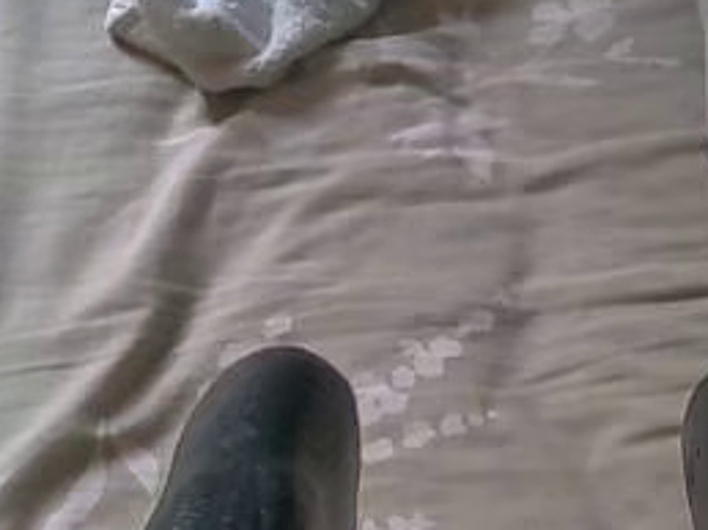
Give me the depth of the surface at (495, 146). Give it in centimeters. 50.8 cm
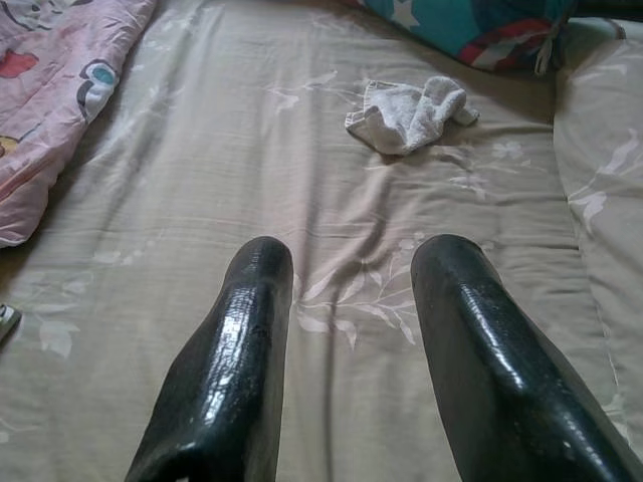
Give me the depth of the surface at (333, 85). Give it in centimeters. 65.7 cm
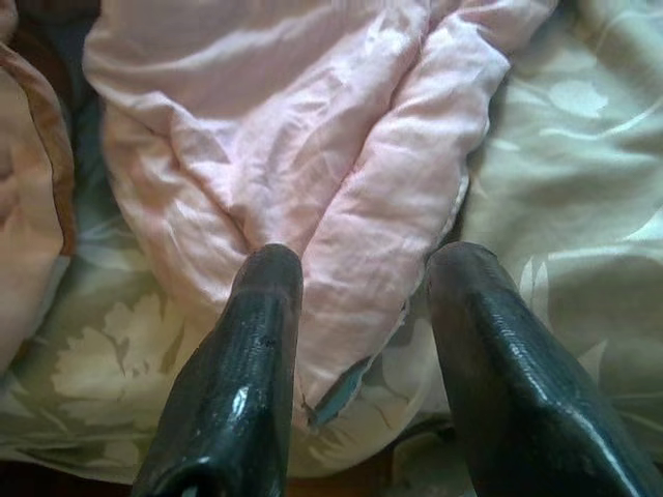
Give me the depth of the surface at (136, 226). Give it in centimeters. 18.6 cm
